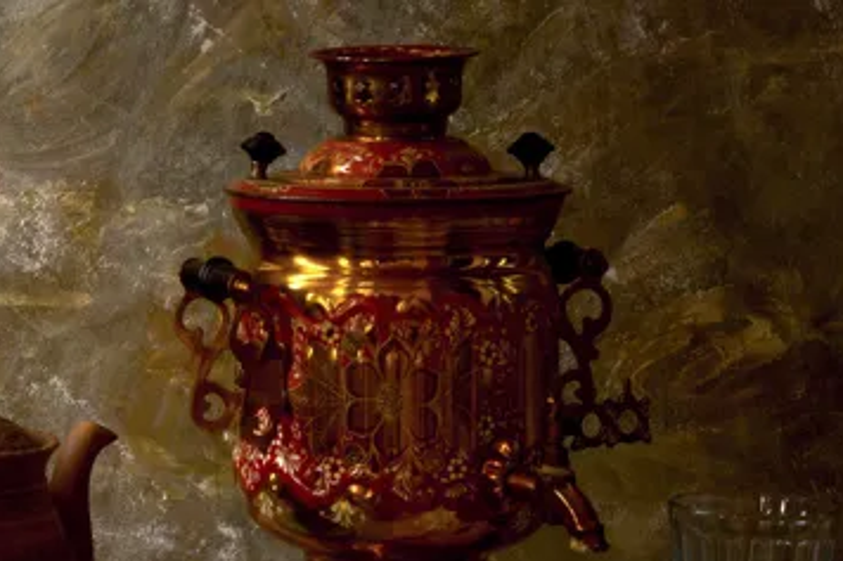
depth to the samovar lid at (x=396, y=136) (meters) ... 1.78
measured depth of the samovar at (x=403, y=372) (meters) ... 1.76
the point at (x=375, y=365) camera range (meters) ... 1.76
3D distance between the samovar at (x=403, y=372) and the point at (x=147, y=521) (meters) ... 0.38
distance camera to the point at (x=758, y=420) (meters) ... 2.06
